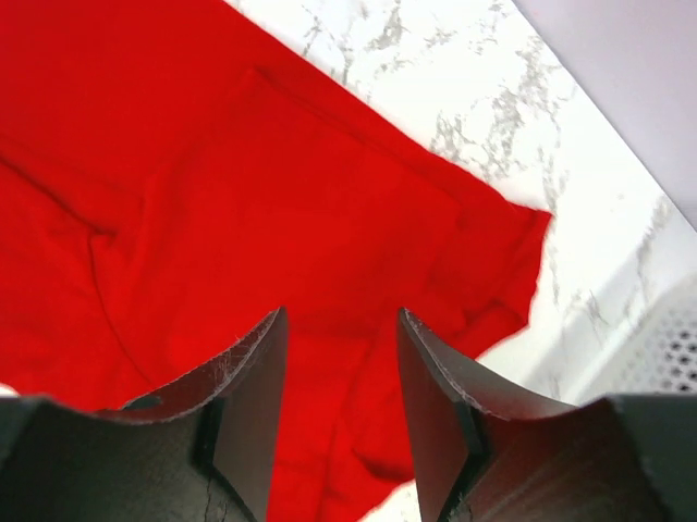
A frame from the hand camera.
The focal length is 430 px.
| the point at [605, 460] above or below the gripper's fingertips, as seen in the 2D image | below |
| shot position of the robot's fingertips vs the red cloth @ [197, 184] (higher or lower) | lower |
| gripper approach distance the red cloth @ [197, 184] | 0.116 m |
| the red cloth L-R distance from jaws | 0.084 m to the left |
